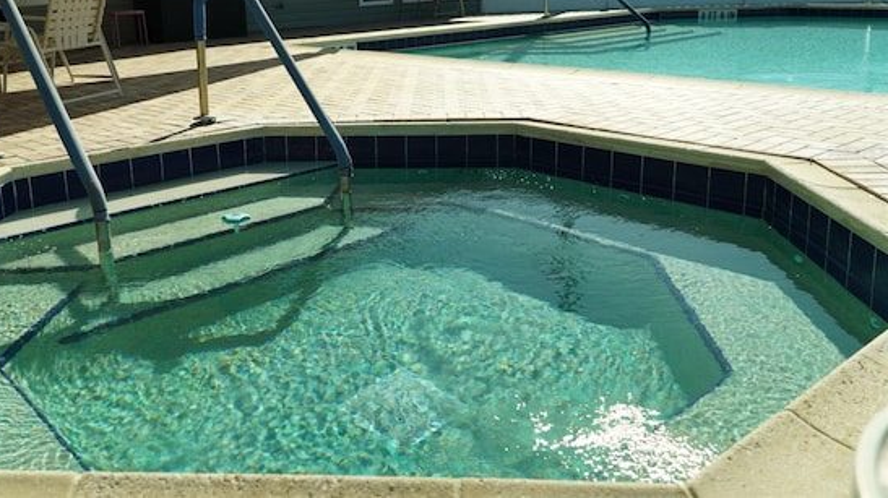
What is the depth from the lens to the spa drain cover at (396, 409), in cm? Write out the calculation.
Opposite edges: (345, 404), (461, 407)
Real span parallel to the image plane: about 33.2 cm
Span in the image = sqrt((461 - 345)^2 + (407 - 404)^2) = 116 px
Focal length: about 800 px
Distance = focal length * real span / span in the image = 800 * 33.2 / 116 = 229.0 cm
